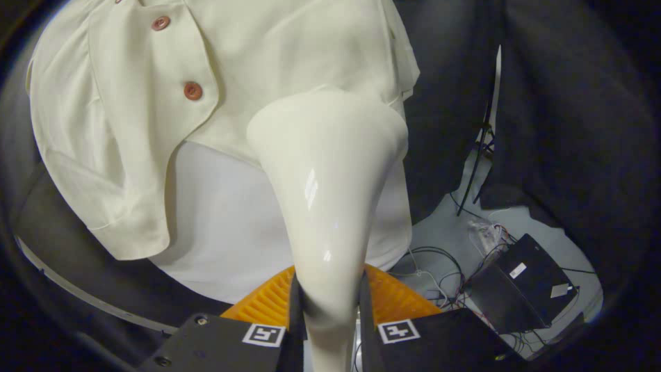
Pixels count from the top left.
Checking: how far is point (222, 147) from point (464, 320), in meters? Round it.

0.19 m

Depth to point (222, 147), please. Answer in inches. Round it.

6 in

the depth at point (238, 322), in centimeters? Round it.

7 cm

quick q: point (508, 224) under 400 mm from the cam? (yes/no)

No

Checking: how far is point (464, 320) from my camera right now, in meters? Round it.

0.06 m

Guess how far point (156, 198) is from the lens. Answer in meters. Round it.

0.16 m

